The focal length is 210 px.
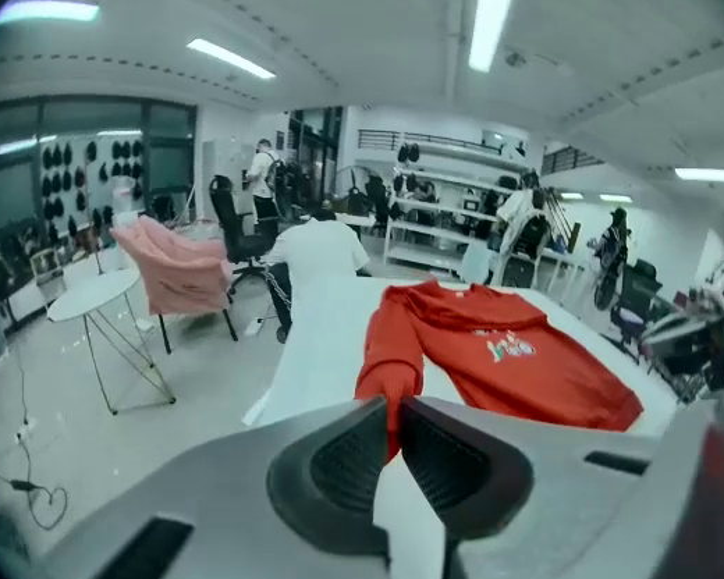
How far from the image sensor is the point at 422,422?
8.8 cm

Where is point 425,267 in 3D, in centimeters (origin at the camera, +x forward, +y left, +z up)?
(329.9, -102.3, 35.7)

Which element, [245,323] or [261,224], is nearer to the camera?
[245,323]

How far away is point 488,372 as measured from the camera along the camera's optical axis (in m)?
0.261

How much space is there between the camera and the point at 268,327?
5.208ft

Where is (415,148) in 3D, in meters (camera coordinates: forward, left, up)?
(2.517, -0.687, 1.953)

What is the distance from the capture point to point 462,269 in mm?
2516

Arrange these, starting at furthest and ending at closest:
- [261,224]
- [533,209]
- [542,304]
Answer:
[261,224] > [533,209] > [542,304]

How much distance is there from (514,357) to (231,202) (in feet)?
7.177

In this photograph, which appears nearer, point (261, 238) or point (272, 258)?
point (272, 258)

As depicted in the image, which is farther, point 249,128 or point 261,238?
point 249,128

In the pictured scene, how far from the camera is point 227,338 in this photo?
142.1 centimetres

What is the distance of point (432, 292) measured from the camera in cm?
50.1

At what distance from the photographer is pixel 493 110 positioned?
2345mm

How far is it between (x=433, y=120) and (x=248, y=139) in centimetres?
695.7

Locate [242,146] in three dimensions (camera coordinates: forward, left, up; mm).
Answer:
(3248, 2243, 2596)

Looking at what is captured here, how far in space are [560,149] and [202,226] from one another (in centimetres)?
996.3

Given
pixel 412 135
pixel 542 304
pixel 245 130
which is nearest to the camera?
pixel 542 304

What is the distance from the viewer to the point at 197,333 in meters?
1.421

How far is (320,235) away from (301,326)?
0.870 meters

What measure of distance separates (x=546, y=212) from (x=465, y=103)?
8.053 feet

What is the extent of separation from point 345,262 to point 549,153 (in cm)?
909.9

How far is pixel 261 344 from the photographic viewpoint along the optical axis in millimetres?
1420
